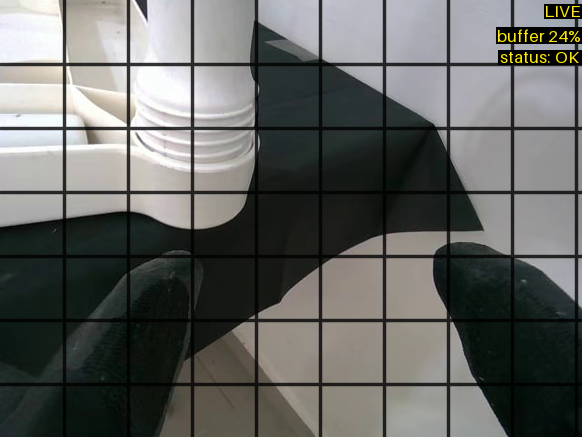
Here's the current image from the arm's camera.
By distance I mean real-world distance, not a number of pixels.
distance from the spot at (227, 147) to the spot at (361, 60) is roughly 267 mm
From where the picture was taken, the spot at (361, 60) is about 391 mm away.
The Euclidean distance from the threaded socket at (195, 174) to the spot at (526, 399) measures 157 mm.
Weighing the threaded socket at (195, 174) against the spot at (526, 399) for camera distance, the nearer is the spot at (526, 399).
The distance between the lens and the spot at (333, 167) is 286 mm.
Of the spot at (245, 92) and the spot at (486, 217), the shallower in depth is the spot at (245, 92).
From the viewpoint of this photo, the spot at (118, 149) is 176 mm away.
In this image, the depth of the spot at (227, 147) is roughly 182 mm.
